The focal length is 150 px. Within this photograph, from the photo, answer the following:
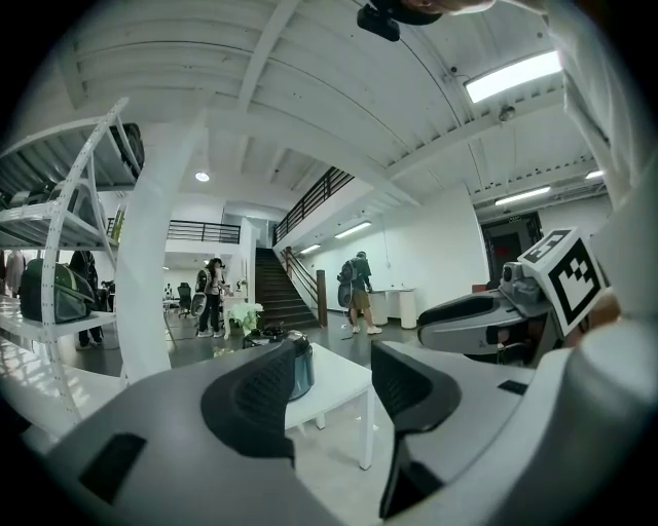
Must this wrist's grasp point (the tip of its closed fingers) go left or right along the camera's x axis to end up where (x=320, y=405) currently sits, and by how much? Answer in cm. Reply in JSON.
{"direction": "left", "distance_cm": 4.7}

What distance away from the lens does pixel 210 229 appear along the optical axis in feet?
18.13

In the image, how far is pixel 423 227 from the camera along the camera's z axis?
2835 mm

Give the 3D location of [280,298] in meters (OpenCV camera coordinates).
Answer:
(-1.307, 0.836, 3.821)

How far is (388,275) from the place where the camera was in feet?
11.39

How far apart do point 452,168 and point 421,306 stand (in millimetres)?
2577

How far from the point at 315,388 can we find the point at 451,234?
3.11 meters

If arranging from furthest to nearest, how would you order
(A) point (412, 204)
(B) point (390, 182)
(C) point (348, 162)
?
1. (A) point (412, 204)
2. (B) point (390, 182)
3. (C) point (348, 162)

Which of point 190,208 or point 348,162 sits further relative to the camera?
point 190,208

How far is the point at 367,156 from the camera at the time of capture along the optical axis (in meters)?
1.84

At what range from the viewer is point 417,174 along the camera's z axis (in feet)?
7.12

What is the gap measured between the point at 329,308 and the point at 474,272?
4.21m

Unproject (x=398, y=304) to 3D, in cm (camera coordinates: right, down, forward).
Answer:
(147.7, 85.6, 321.8)

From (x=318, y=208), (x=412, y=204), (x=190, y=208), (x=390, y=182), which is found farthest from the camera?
(x=190, y=208)

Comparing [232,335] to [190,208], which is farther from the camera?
[190,208]

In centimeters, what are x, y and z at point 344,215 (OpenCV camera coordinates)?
(29.4, -109.7, 325.6)

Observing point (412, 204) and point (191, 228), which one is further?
point (191, 228)

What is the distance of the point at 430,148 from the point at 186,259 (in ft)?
27.18

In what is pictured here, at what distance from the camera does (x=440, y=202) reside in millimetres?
2521

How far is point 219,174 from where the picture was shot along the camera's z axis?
17.724ft

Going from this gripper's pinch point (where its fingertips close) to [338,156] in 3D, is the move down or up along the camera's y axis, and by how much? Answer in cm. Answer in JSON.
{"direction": "up", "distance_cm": 132.8}

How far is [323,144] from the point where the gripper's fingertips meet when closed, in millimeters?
1889

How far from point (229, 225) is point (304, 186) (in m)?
3.88

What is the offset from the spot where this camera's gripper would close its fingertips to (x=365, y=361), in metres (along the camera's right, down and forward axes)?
(0.392, 1.065, 1.524)

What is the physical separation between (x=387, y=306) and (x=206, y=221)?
24.657ft

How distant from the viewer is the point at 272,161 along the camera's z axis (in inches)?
208.05

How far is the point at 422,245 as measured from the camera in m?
2.86
